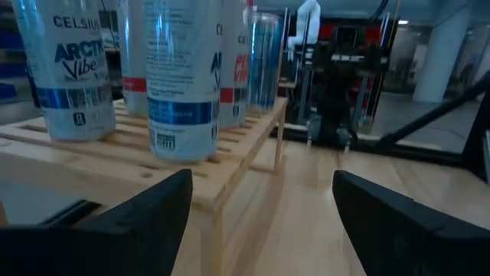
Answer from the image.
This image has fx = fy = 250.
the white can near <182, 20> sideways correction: 0.05 meters to the left
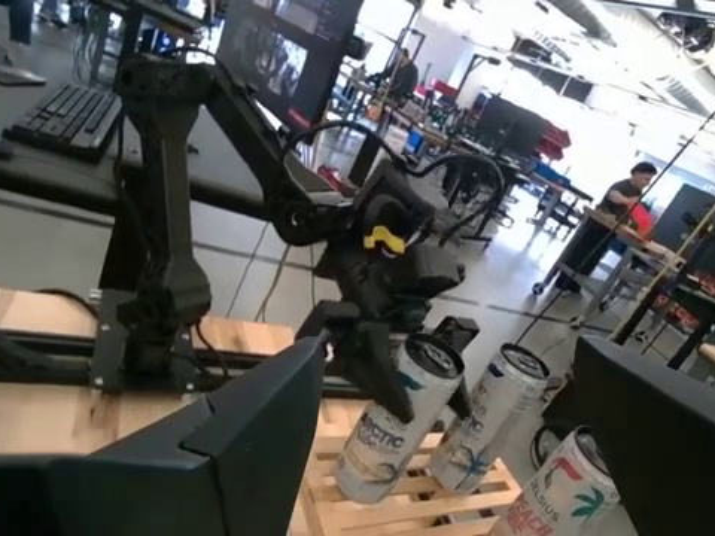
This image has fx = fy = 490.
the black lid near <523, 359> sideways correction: 0.10 meters to the right
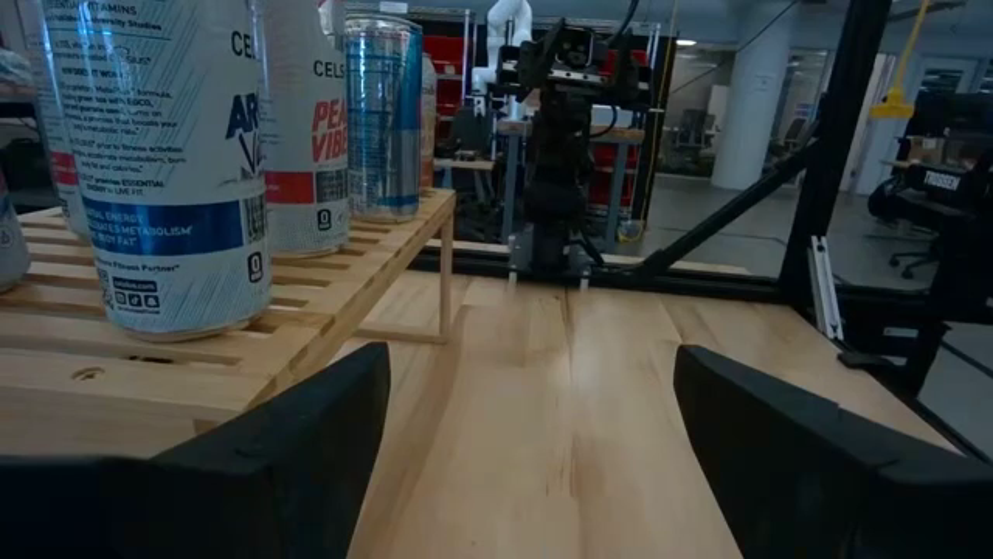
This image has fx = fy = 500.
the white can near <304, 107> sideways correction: 0.11 meters to the left
